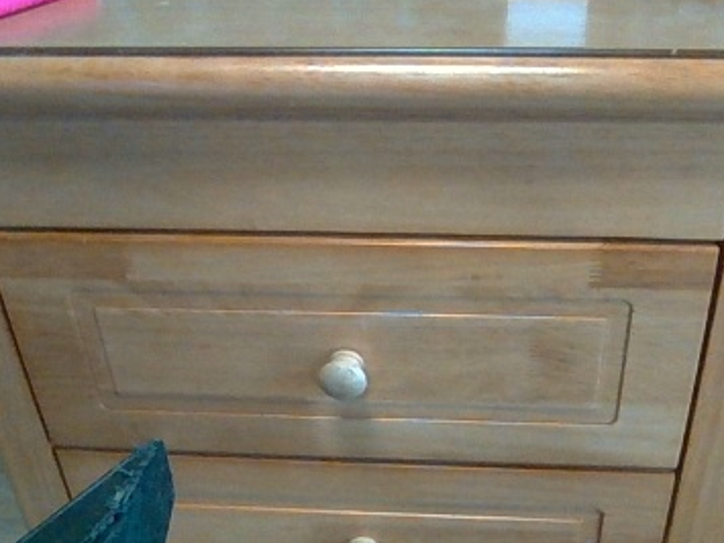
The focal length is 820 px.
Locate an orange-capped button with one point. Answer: Can't see any orange-capped button
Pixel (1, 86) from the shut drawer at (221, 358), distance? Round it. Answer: About 7 inches
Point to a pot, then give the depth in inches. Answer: Not in view
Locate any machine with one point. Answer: No machine in view
